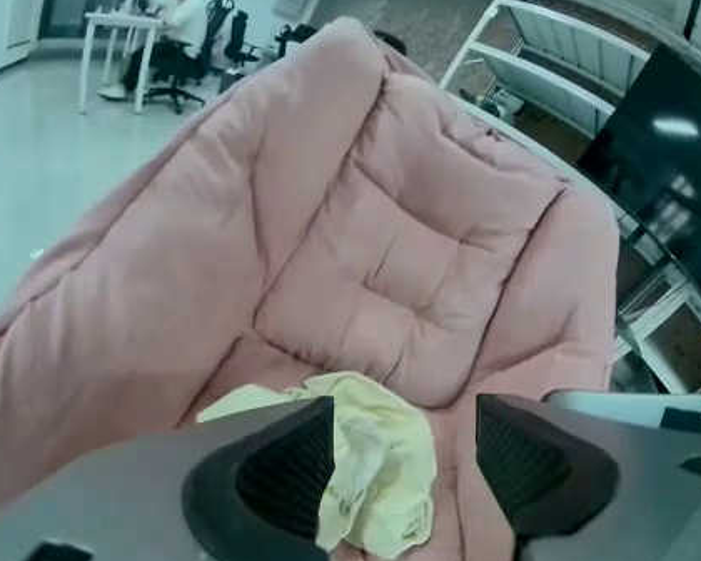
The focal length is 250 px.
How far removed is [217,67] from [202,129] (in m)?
4.474

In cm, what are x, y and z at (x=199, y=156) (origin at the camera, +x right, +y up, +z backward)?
(-15.6, 12.1, -23.0)

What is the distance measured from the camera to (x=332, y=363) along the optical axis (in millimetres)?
379

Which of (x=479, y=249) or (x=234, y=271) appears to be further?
(x=479, y=249)

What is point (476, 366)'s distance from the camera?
0.373m

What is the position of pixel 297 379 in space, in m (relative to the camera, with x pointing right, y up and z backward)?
(-0.079, -0.143, -0.361)

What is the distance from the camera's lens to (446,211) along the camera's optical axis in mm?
366

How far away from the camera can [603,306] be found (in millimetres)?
266

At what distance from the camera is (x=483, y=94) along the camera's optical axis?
5.651ft

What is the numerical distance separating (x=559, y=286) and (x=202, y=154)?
1.643ft

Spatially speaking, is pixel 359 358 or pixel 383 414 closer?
pixel 383 414

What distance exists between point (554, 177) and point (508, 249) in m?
0.170

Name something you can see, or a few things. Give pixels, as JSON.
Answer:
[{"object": "desk", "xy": [126, 19]}]

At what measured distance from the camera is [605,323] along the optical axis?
0.258 meters

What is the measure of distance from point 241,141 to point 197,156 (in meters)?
0.050

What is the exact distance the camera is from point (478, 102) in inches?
51.71

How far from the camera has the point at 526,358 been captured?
0.316 meters
